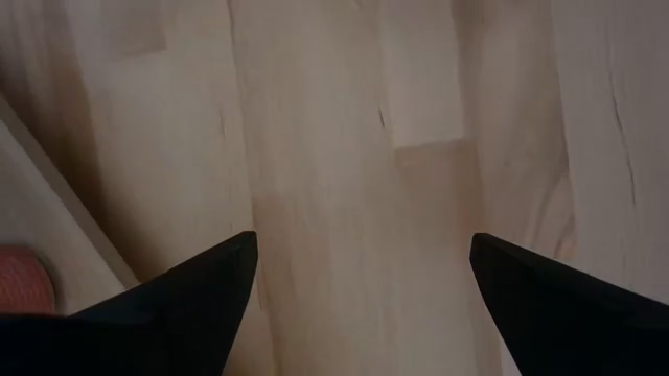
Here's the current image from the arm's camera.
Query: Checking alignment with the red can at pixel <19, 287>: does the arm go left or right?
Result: left
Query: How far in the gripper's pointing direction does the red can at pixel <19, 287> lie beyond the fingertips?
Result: 48 millimetres
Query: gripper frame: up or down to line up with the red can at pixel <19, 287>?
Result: down
